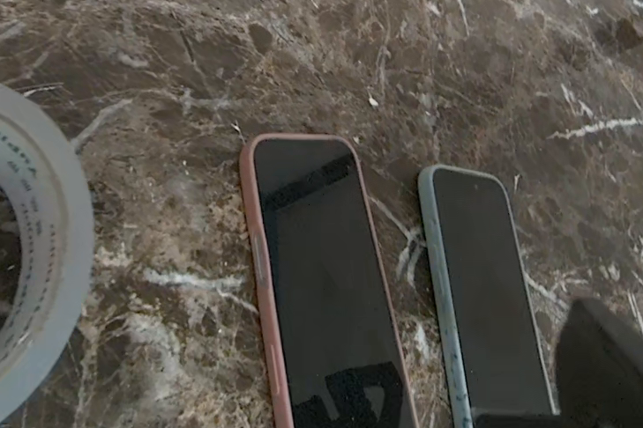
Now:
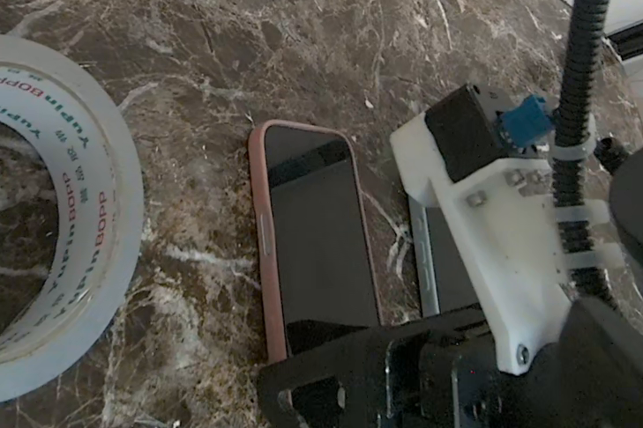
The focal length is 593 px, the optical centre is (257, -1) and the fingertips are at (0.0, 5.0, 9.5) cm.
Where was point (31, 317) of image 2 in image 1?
out of view
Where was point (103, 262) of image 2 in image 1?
[48, 301]
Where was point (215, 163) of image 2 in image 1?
[198, 178]
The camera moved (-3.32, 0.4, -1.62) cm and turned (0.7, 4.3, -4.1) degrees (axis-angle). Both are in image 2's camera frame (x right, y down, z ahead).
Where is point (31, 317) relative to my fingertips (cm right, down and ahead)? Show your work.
Match in image 1: out of view, so can't triangulate
Depth ≈ 19.7 cm
Right of the camera ≈ -7.5 cm
Down from the camera ≈ 9.9 cm
From the fingertips = (right, down, depth) − fingertips = (-7.5, 9.9, 19.7) − (0.0, 5.0, 9.5) = (-7.5, 4.9, 10.2) cm
Would the fingertips close on that exact spot? no
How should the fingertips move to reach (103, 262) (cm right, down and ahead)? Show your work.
Match in image 1: (48, 301)
Lens distortion: small
Corrected for the turn = (48, 301) rotated by (-0.7, -4.3, 4.1) degrees = (-27, 302)
Shift in x = -27 − 103 = -130 px
Pixels from centre = -27 − 257 = -284 px
Depth = (focal length × move right − pixels from centre × move ahead) / shift = (593 × (-3.32) − (-284) × (-1.62)) / (-130) = (-1968.76 − 460.08) / (-130) = -2428.84 / (-130) = 18.7 cm
Right of the camera ≈ -4.8 cm
Down from the camera ≈ 7.8 cm
From the fingertips = (right, down, depth) − fingertips = (-4.8, 7.8, 18.7) − (0.0, 5.0, 9.5) = (-4.8, 2.8, 9.2) cm
Would the fingertips close on that exact spot? no
